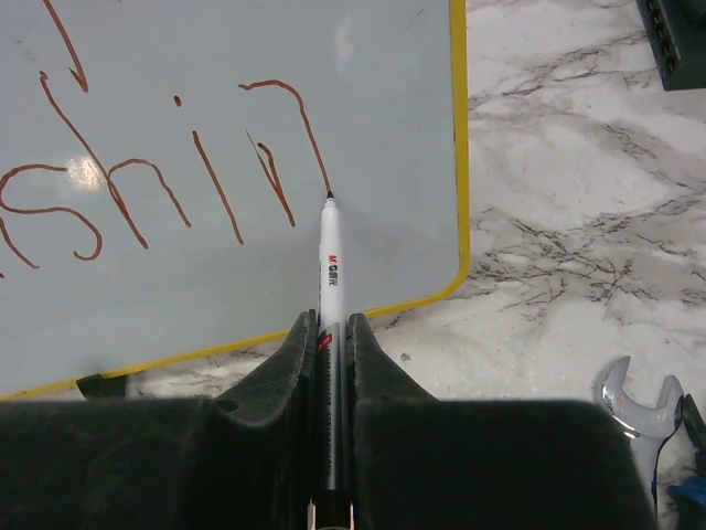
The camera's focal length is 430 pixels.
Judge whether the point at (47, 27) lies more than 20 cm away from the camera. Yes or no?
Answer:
No.
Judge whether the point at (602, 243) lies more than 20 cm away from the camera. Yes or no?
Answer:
Yes.
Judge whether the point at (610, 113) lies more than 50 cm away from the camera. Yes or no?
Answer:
No.
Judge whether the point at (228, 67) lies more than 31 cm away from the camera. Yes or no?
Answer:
No.
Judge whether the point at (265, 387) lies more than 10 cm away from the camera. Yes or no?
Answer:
No.
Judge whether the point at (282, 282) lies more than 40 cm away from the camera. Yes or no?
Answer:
No.
